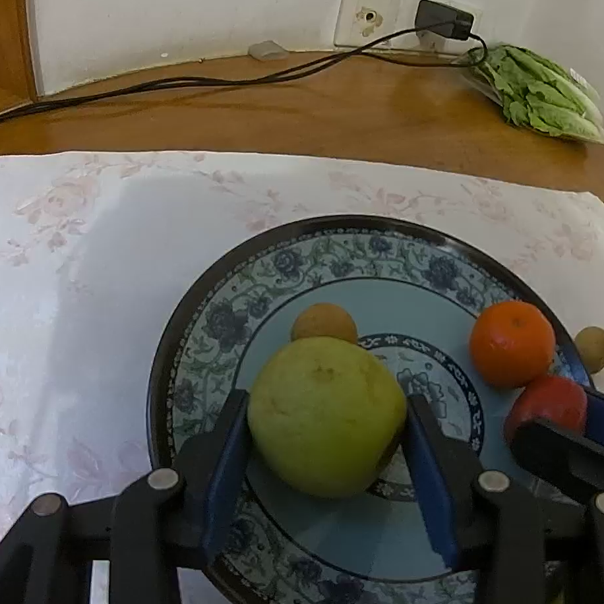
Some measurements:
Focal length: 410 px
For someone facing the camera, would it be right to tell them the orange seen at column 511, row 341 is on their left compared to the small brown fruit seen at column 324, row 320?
yes
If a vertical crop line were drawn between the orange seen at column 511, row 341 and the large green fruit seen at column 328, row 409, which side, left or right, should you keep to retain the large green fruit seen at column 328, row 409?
left
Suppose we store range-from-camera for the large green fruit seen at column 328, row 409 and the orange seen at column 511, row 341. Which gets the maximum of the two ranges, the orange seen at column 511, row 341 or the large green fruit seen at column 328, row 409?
the orange
